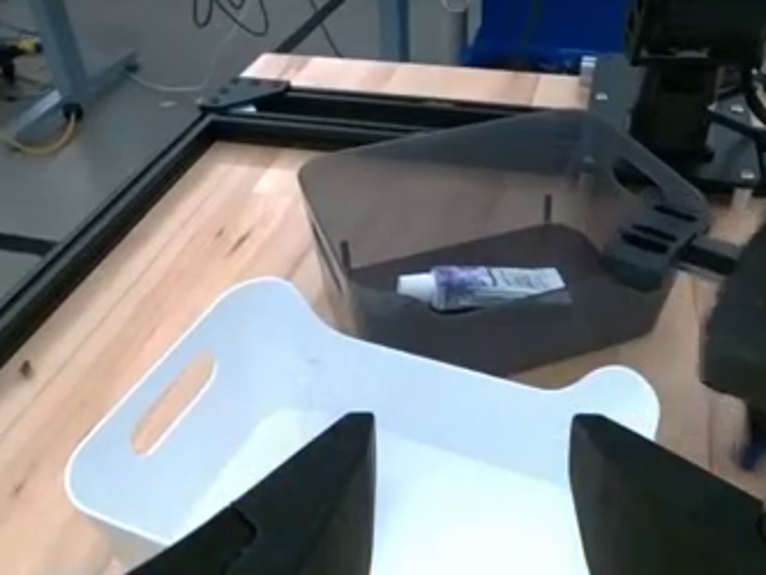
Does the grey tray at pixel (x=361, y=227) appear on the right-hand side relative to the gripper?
No.
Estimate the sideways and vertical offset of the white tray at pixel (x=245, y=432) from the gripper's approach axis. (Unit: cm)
left 9.1; down 11.8
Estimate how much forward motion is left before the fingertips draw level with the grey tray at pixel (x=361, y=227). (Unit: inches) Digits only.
14.1
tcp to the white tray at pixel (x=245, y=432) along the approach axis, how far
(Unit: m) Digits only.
0.226
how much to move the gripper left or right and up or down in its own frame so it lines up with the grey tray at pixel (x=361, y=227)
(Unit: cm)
left 4.2; down 4.7
